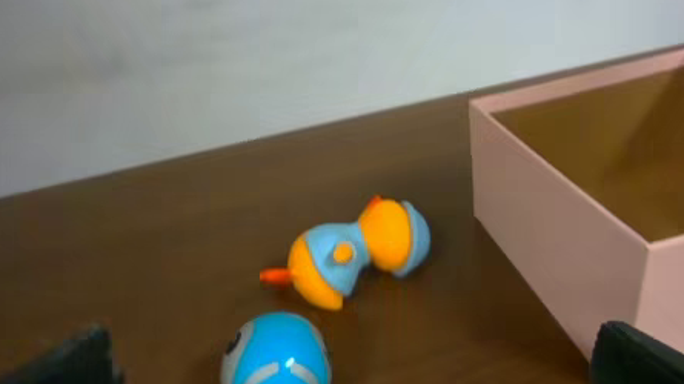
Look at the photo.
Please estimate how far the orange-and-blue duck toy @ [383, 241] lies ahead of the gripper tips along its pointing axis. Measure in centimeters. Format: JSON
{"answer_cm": 22.0}
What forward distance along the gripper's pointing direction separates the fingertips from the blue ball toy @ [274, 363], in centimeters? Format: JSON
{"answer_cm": 11.1}
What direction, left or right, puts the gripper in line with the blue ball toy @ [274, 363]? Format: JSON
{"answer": "left"}
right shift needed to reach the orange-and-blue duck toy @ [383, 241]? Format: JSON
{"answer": true}
